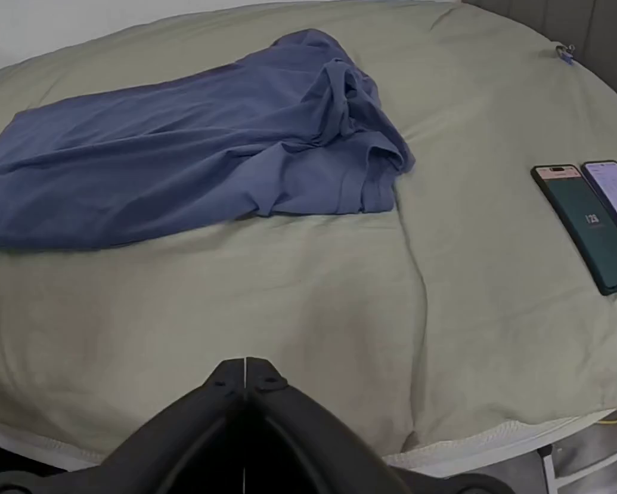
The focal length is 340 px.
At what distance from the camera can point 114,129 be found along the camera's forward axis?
39.2 cm

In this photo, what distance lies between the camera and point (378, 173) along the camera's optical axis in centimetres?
31.9

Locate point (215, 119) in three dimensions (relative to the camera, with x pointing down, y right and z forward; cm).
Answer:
(-15.8, -11.2, 38.7)

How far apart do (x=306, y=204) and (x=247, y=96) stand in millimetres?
216

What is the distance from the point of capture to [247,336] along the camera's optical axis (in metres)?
0.228

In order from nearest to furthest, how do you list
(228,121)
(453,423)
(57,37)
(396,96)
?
(453,423) → (228,121) → (396,96) → (57,37)

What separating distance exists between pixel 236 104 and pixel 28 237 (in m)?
0.300

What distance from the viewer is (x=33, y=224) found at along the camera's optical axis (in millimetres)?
273

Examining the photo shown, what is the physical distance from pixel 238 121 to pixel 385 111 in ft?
0.603

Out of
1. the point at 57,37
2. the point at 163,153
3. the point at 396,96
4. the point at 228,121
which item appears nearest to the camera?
the point at 163,153

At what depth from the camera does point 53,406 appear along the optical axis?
19.0 centimetres

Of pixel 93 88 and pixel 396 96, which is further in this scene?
pixel 93 88

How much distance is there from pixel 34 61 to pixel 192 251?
1172 mm

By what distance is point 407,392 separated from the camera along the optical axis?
20.5cm

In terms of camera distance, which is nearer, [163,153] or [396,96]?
[163,153]

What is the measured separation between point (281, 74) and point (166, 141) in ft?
0.637

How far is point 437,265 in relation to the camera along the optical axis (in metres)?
0.261

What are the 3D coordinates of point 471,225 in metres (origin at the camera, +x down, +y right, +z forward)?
(-0.016, 0.147, 0.284)

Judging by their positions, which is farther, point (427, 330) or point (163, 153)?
point (163, 153)

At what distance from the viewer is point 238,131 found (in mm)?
352

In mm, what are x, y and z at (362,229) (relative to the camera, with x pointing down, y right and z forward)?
(-14, 45, 284)

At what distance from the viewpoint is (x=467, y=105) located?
0.403 meters

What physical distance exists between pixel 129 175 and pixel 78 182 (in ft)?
0.218
